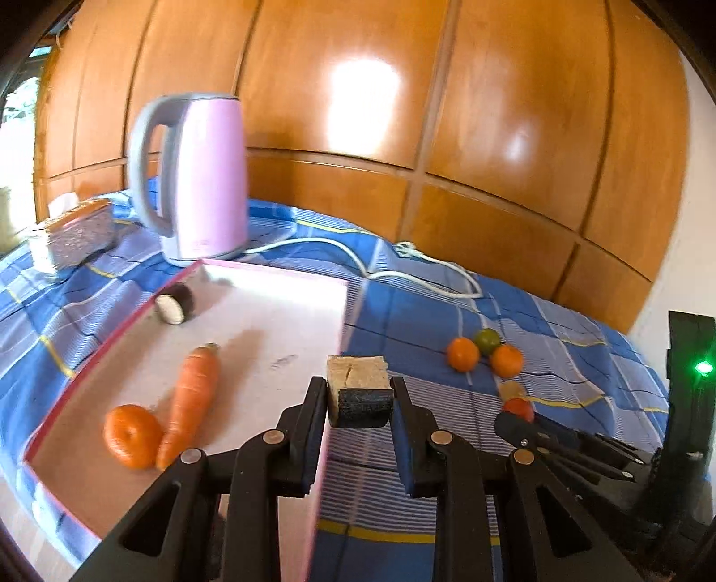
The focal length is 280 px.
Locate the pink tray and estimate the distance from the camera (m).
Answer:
(277, 313), 0.280 m

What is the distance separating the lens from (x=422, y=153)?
430 mm

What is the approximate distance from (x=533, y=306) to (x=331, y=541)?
0.503 m

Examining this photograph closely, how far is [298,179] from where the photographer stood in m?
0.481

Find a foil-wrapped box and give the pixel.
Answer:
(74, 232)

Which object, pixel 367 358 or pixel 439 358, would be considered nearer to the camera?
pixel 367 358

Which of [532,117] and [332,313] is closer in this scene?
[332,313]

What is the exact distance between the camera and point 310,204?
19.83 inches

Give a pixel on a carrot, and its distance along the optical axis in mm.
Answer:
[189, 399], 145 mm

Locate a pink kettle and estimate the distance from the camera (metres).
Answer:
(193,173), 0.269 metres

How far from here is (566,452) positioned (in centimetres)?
9.5

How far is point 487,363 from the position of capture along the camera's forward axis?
29.1cm

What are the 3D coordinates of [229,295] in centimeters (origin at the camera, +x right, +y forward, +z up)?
(-14.4, 29.0, 1.8)

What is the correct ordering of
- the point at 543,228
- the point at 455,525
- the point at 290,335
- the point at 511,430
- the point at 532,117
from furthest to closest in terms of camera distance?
the point at 543,228 > the point at 532,117 > the point at 290,335 > the point at 511,430 > the point at 455,525

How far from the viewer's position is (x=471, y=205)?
0.462 metres

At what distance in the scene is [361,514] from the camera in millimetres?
131

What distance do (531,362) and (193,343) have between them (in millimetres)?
391

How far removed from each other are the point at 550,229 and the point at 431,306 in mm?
363

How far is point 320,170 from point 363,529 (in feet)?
1.729

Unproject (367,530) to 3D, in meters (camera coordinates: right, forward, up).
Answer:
(0.007, 0.123, -0.127)

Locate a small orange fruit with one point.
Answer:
[132, 436]

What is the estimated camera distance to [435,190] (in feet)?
1.509
